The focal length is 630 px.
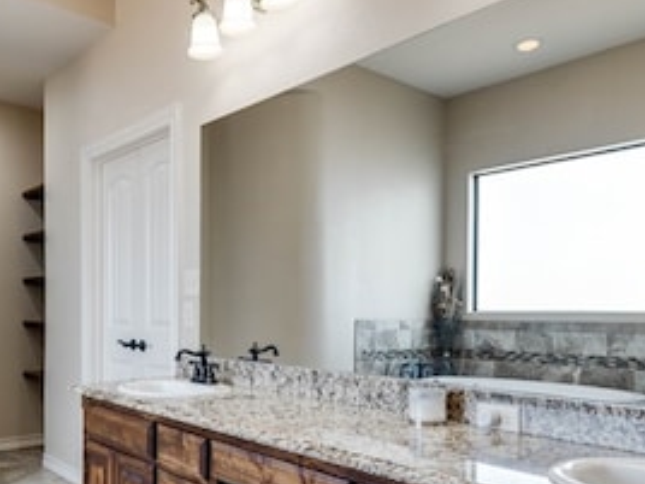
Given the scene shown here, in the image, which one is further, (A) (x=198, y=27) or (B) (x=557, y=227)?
(A) (x=198, y=27)

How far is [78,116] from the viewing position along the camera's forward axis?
3904 millimetres

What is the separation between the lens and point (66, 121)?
4028 mm

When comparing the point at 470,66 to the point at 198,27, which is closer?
the point at 470,66

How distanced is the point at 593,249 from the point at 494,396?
460mm

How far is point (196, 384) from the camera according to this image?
268 cm

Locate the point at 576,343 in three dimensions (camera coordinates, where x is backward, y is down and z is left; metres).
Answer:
(-1.70, 0.27, -0.64)

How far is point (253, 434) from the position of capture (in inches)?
64.6

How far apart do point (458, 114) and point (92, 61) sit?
265 centimetres

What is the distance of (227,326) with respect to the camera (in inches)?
107

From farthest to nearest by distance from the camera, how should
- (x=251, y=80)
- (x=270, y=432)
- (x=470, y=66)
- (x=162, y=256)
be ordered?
(x=162, y=256) → (x=251, y=80) → (x=470, y=66) → (x=270, y=432)

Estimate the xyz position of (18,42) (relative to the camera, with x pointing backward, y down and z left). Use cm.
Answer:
(-377, -120, 186)

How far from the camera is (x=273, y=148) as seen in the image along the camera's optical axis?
2585 mm

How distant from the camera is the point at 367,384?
212cm

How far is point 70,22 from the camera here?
3.58 m

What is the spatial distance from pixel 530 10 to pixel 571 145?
1.27ft

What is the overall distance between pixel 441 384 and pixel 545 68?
0.92m

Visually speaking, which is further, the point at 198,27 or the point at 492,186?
the point at 198,27

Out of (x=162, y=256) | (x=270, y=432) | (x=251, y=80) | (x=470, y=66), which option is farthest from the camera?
(x=162, y=256)

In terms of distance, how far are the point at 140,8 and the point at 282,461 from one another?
2.76 m

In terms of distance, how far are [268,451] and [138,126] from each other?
7.28ft

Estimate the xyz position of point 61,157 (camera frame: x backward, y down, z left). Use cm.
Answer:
(-403, -54, 173)

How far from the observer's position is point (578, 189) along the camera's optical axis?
178 centimetres
